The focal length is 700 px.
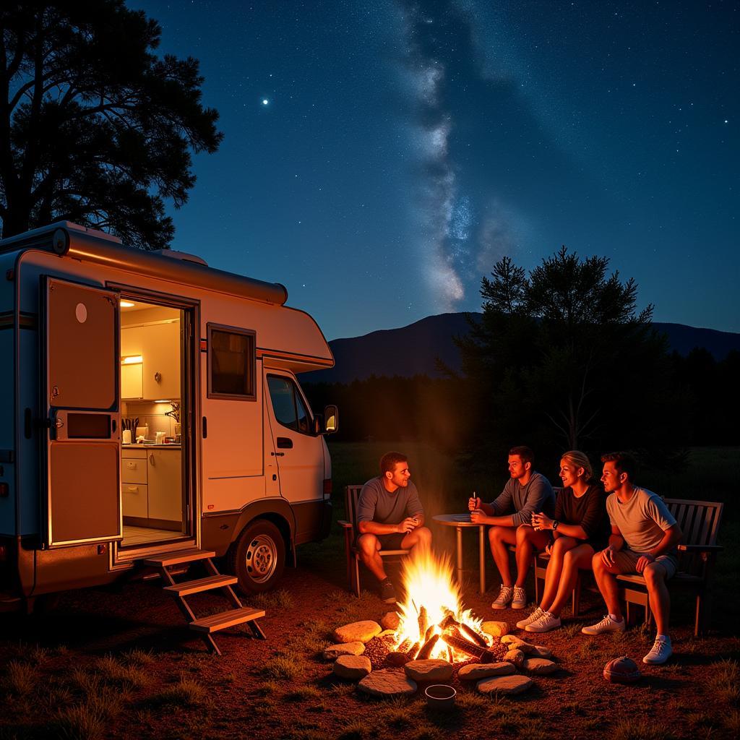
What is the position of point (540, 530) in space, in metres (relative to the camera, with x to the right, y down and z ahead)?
(1.49, 1.41, 6.09)

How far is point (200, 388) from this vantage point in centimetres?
604

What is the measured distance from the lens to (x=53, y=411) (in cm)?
465

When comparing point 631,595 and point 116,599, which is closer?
point 631,595

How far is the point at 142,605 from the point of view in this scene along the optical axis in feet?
21.5

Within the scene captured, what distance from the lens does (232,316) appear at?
21.2ft

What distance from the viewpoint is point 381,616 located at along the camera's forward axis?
6016 millimetres

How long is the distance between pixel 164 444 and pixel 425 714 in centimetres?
410

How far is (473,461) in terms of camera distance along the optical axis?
18.9 metres

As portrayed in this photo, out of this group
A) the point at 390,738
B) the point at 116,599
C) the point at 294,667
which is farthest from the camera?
the point at 116,599

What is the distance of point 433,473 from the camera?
20.5 meters

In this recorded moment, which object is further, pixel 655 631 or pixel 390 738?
pixel 655 631

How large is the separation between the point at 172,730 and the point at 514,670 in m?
2.13

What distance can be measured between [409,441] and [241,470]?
38762mm

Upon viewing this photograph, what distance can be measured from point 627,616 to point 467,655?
59.8 inches

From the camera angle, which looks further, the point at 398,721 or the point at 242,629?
the point at 242,629

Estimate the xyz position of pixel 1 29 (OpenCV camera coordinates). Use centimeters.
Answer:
(-641, -592, 1209)

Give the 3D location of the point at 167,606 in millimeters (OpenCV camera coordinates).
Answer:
(-1904, 2223, 6535)

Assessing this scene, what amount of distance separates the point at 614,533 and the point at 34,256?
4.71 m

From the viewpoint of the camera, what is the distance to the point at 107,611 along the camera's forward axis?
6352 mm

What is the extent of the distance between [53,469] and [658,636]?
14.0ft

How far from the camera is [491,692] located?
4219 mm

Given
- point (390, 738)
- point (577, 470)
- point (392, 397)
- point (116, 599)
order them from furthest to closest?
point (392, 397)
point (116, 599)
point (577, 470)
point (390, 738)
